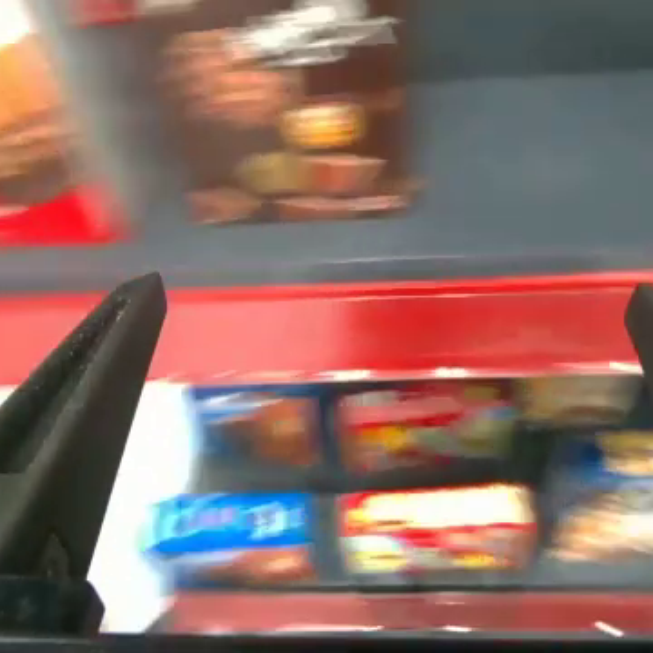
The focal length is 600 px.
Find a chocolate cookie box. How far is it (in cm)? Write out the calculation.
Location: (278, 71)
Edge pixels: (162, 114), (405, 104)
Size in pixels = sqrt((405 - 162)^2 + (114 - 104)^2) = 243 px
True size: about 8.0 cm
Depth = focal length * true size / size in pixels = 600 * 8.0 / 243 = 19.8 cm
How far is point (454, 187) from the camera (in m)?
0.243
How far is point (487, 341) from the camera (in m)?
0.219
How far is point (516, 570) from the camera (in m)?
0.490
